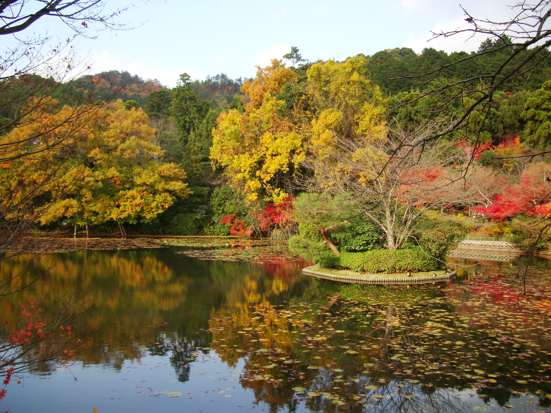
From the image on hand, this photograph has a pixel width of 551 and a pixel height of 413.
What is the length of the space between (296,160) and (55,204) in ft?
48.8

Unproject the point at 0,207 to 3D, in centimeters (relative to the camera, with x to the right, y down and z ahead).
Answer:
(-231, 1, 319)

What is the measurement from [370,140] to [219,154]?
1003 cm

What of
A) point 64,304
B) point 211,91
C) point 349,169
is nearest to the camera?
point 64,304

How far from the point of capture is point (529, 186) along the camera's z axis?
16.2 meters

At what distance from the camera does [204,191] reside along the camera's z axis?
90.4ft

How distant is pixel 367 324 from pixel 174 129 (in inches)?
1184

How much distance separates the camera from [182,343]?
6293 mm

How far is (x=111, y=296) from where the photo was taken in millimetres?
9438

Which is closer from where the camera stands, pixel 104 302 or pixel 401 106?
pixel 401 106

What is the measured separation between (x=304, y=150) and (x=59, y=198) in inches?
679

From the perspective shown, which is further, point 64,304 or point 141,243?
point 141,243

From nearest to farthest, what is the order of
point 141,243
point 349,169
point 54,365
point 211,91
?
1. point 54,365
2. point 349,169
3. point 141,243
4. point 211,91

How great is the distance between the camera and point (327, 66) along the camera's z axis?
65.4 feet

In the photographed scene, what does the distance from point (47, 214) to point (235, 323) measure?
1838 cm

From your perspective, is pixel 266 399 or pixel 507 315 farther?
pixel 507 315

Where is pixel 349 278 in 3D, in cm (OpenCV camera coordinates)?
(231, 226, 1188)

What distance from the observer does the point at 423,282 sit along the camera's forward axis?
1150 centimetres

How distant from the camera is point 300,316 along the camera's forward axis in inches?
310

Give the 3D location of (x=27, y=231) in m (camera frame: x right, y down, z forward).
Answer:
(-2.21, 0.22, 3.39)

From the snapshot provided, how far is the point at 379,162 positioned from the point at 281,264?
5.47 m

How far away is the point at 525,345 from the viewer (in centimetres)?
615

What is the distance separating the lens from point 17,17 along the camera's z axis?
311cm
